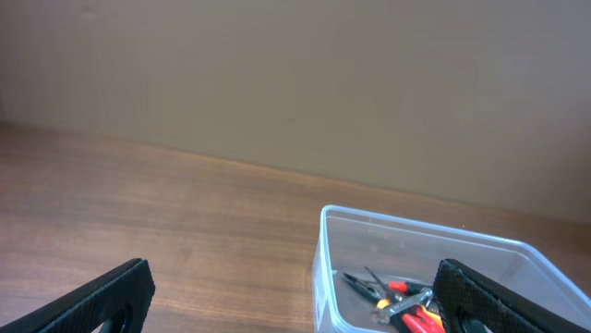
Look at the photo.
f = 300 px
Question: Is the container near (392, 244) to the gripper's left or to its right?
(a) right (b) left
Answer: (a)

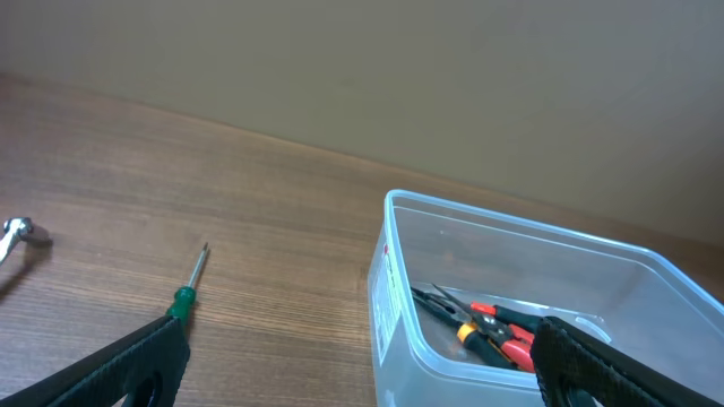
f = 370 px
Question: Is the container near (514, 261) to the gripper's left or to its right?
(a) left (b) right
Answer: (b)

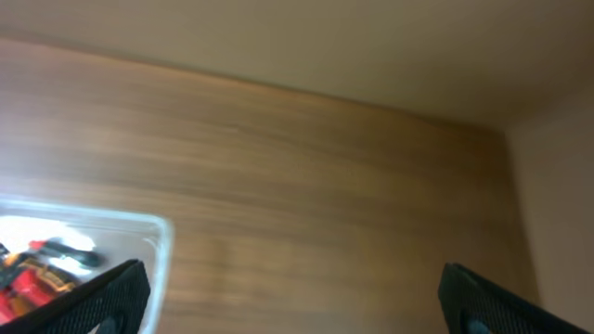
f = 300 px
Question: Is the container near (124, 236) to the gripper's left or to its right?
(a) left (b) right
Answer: (a)

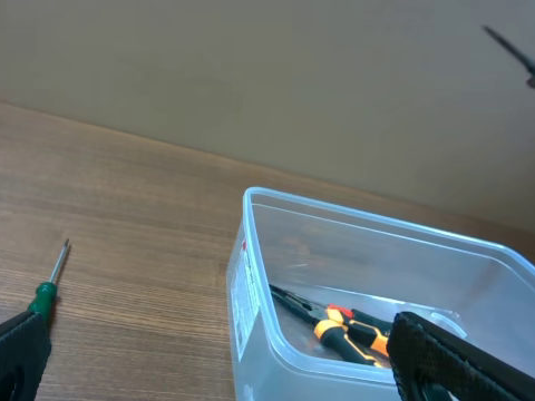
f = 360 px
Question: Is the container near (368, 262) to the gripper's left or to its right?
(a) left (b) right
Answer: (b)

